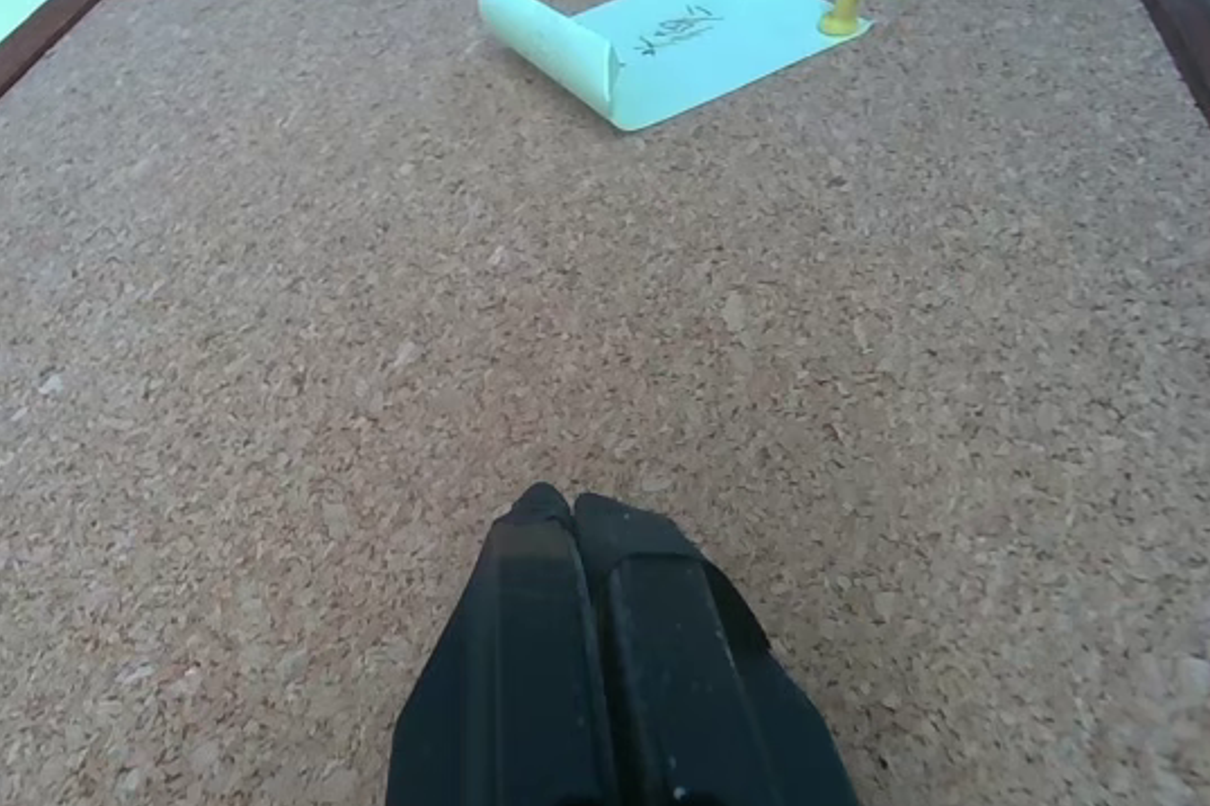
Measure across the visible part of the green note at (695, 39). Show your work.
True size: about 7.1 cm
Edges: (522, 58), (871, 20)
Size in pixels = sqrt((871 - 522)^2 + (58 - 20)^2) = 351 px
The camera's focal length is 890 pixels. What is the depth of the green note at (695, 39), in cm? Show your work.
Distance from the camera = focal length * true size / size in pixels = 890 * 7.1 / 351 = 18.0 cm
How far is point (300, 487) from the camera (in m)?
0.121
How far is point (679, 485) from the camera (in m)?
0.110
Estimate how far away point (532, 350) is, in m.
0.130
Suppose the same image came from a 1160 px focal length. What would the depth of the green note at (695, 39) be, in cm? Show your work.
Distance from the camera = focal length * true size / size in pixels = 1160 * 7.1 / 351 = 23.5 cm
